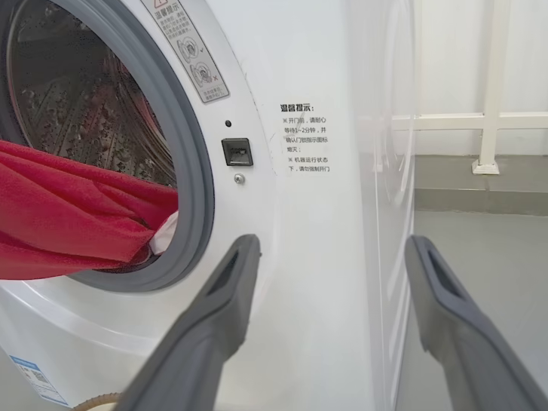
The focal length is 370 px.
- How far from the camera would you say the small foot plate located at [485, 167] is in centimeters?
- 107.1 centimetres
- What distance separates the surface at [301, 398] from the cream-white railing located at [494, 65] in centimeters?
- 100.6 centimetres
- how far apart the small foot plate located at [485, 167] and the surface at [313, 356]
Give it in centimeters.
- 98.8 centimetres
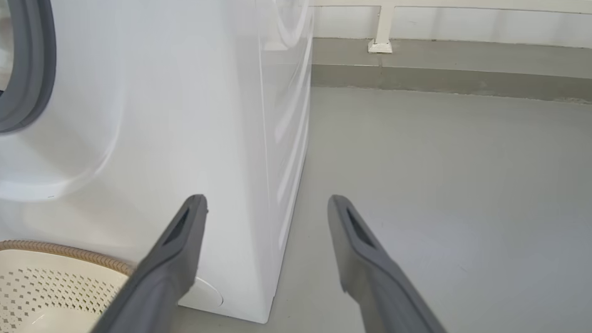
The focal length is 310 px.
- How far from the camera would you say the washing machine located at [156, 85] is in centimeters?
- 19.3 centimetres
- What distance separates the surface at [453, 7] from the washing machine located at [156, 85] in centimeters?
- 105.5 centimetres
- how far apart the surface at [151, 291] and the surface at [587, 121]
Give it in centimeters.
- 116.0 centimetres
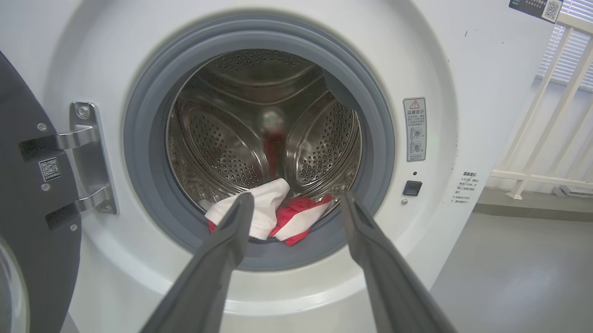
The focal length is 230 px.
- How far from the camera would you say the surface at [213, 132] is in centimeters?
- 61.3 centimetres
- What distance separates the surface at [441, 182] from the steel perforated drum located at [223, 138] in centimeters?
- 52.4 centimetres
- how far apart the surface at [160, 52] and the surface at [297, 286]
Give it in centimeters.
- 37.0 centimetres
